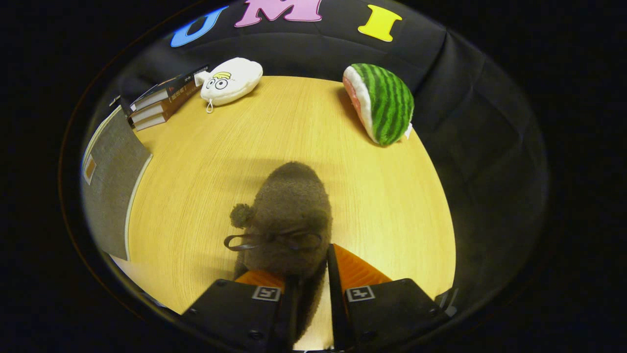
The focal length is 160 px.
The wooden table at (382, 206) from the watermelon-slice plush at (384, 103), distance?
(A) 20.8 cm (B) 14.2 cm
(A)
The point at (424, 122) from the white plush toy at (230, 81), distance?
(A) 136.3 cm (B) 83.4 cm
(B)
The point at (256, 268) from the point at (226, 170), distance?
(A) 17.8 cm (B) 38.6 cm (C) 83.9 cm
(A)
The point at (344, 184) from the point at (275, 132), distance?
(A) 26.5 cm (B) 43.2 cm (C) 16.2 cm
(C)
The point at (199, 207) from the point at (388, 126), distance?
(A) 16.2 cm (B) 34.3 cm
(B)
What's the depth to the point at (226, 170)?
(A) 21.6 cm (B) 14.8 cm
(A)
